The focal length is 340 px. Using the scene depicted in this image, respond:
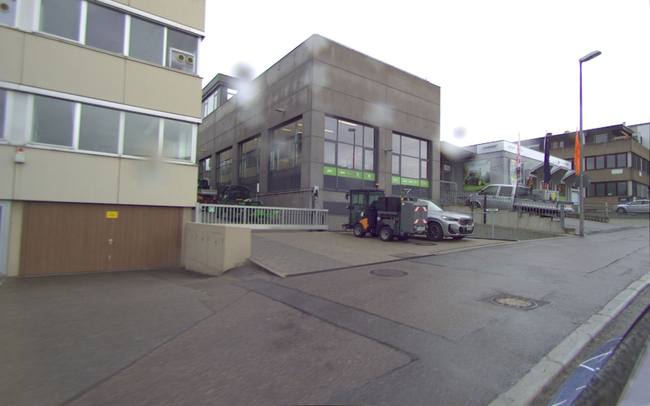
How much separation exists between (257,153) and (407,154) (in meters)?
9.07

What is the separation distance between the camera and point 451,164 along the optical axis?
3148 cm

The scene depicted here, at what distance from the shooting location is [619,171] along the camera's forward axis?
130 feet

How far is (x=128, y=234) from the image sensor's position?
11306mm

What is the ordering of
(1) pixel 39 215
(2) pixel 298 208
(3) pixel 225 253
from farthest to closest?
(2) pixel 298 208
(1) pixel 39 215
(3) pixel 225 253

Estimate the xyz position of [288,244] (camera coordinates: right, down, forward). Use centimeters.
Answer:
(-104, 140, 1077)

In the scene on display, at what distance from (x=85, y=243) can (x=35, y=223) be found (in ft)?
4.46

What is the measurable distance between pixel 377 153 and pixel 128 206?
12077 mm

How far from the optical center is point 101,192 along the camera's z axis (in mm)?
10789

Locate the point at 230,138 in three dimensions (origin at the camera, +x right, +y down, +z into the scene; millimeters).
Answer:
(-6509, -4214, 24198)

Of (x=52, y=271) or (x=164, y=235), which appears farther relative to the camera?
(x=164, y=235)

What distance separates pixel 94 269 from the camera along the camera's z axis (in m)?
10.7

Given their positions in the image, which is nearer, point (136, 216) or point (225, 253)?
point (225, 253)

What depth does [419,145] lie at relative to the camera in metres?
20.6

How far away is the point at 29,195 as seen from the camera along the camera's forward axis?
9.77 meters

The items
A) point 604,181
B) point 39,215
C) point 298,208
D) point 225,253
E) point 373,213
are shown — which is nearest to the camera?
point 225,253

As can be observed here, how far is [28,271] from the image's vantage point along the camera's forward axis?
978cm

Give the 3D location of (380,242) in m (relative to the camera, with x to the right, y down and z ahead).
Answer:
(2.12, 1.47, 11.93)

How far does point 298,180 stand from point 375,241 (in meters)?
5.93

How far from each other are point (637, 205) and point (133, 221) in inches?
1702

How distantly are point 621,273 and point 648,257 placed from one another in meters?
3.29

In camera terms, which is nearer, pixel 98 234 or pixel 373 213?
pixel 98 234

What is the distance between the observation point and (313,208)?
50.7 feet
